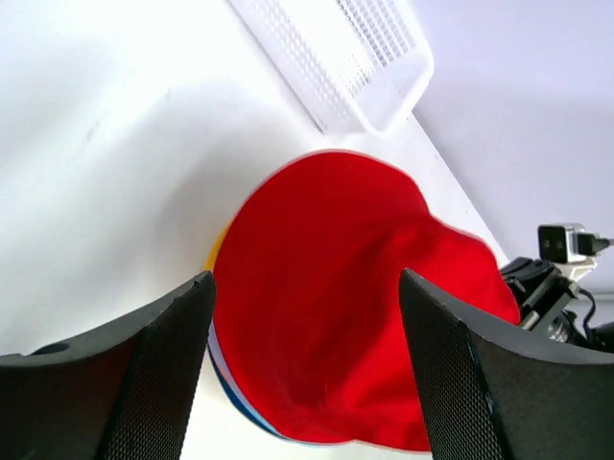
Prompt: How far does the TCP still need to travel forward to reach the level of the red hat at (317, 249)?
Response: About 57 mm

